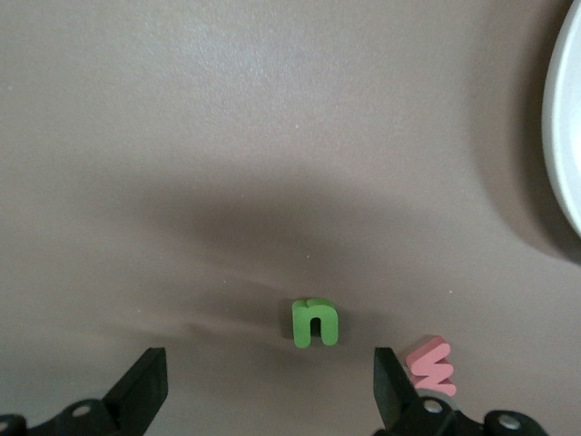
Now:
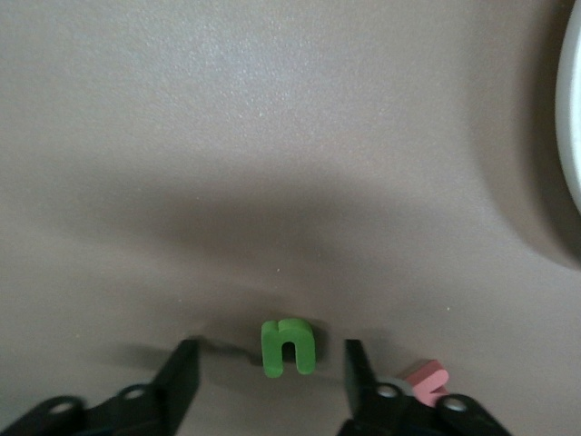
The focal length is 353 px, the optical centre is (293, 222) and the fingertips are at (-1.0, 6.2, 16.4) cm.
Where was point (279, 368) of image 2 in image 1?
[307, 339]
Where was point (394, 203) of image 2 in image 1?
[406, 201]
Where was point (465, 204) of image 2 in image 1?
[466, 202]
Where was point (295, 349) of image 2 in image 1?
[321, 323]
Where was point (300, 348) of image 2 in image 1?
[326, 323]
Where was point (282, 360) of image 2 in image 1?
[310, 332]
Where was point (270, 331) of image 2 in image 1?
[300, 308]
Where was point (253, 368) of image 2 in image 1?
[284, 340]
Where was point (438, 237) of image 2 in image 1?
[442, 230]
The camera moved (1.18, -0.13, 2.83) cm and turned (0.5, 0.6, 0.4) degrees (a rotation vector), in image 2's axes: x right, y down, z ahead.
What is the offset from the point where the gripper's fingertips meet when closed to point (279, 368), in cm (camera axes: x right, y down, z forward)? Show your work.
Same point in image 1: (307, 339)
Lens distortion: small
Corrected for the turn = (307, 339) rotated by (-0.5, -0.6, -0.4) degrees = (304, 342)
Shift in y = 342 - 368 = -26 px
Pixels from centre = 342 - 222 = 120 px
Depth = (focal length * move down - pixels from centre * move ahead) / shift = (353 * (-0.13) - 120 * 2.83) / (-26) = (-45.89 - 339.6) / (-26) = -385.49 / (-26) = 14.8 cm
Right of the camera = (x - centre x) * depth / focal length = (279 - 293) * 14.8 / 353 = -0.6 cm
Down from the camera = (y - centre y) * depth / focal length = (368 - 222) * 14.8 / 353 = 6.1 cm
Offset = (right, down, depth) - fingertips = (-0.6, 6.1, 14.8) - (-1.0, 6.2, 16.4) = (0.4, -0.1, -1.6) cm
Between the fingers? yes
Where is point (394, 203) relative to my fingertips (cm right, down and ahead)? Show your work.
Same point in image 1: (406, 201)
Lens distortion: small
Corrected for the turn = (406, 201) rotated by (-0.5, -0.6, -0.4) degrees = (402, 203)
Shift in x = 402 - 394 = 8 px, too small to triangulate
Depth: about 14.9 cm
Right of the camera = (x - centre x) * depth / focal length = (394 - 293) * 14.9 / 353 = 4.3 cm
Down from the camera = (y - centre y) * depth / focal length = (203 - 222) * 14.9 / 353 = -0.8 cm
Offset = (right, down, depth) - fingertips = (4.3, -0.8, 14.9) - (-1.0, 6.2, 16.4) = (5.3, -7.0, -1.5) cm
Between the fingers? no
